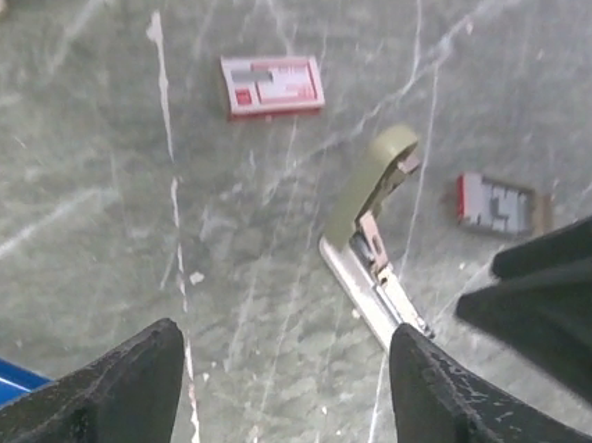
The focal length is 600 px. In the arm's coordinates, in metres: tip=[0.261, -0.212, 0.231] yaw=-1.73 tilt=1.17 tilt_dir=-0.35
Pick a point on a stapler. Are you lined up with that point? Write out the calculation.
Stapler: pixel (352, 249)
Where the gripper would land if it went straight down: (138, 373)
Error right in the image ≈ 0.124 m
Error up in the image ≈ 0.082 m
Image right, in the arm's axes = (cos(yaw), sin(yaw)) = (cos(-1.73), sin(-1.73)) = (-0.159, -0.987)
Image up, in the arm's axes = (-sin(yaw), cos(yaw)) = (0.987, -0.159)
Move = error right × image right + error up × image up = 0.124 × (-0.159, -0.987) + 0.082 × (0.987, -0.159) = (0.061, -0.135) m
Target = tip + move = (0.261, -0.212) + (0.061, -0.135) = (0.322, -0.347) m
Length of the move = √(0.061² + (-0.135)²) = 0.148 m
Lined up (within 0.02 m)? 0.148 ≥ 0.02, so no
